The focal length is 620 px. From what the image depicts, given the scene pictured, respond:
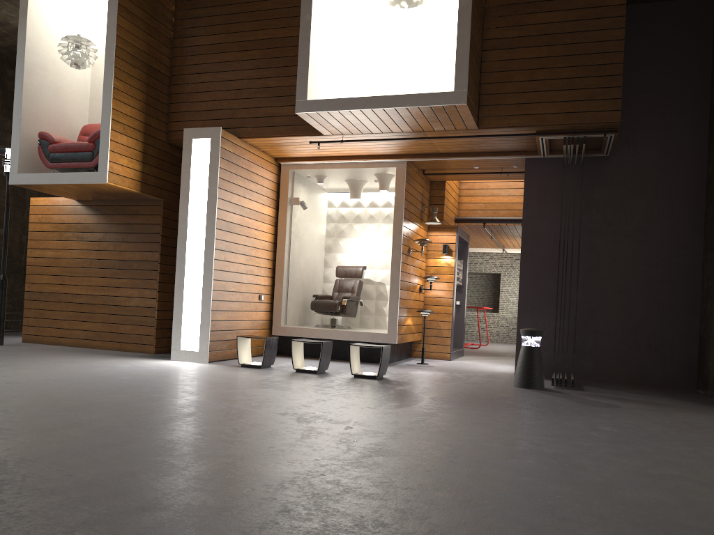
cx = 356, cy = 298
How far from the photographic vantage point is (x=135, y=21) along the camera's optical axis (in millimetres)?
8135

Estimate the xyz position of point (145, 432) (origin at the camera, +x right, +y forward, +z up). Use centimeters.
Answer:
(-129, 378, -82)

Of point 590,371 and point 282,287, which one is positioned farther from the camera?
point 282,287

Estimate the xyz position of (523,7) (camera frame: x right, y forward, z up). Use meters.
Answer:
(1.98, 7.34, 3.46)

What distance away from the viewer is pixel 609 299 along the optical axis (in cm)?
825

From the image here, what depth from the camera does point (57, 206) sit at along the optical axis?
9.48 m

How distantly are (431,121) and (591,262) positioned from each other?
2.99 meters

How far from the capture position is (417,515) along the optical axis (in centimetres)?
253

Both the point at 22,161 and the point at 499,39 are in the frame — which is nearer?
the point at 499,39

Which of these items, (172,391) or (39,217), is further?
(39,217)

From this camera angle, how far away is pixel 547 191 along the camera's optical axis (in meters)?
8.54

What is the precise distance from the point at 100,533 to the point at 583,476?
7.85 feet

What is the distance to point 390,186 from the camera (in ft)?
34.6

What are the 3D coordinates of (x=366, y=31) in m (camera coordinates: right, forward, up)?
(0.13, 8.79, 3.80)

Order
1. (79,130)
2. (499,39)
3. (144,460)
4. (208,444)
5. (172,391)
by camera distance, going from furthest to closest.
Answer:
(79,130) → (499,39) → (172,391) → (208,444) → (144,460)

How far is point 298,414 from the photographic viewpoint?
4698 mm

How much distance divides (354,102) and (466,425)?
4.05m

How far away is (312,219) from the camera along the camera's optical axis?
10.6 m

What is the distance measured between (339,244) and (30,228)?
5.01m

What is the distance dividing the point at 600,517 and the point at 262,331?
725 cm

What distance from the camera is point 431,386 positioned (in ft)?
22.3

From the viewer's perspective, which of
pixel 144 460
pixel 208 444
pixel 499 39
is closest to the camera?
pixel 144 460

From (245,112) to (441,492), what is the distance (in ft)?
22.5
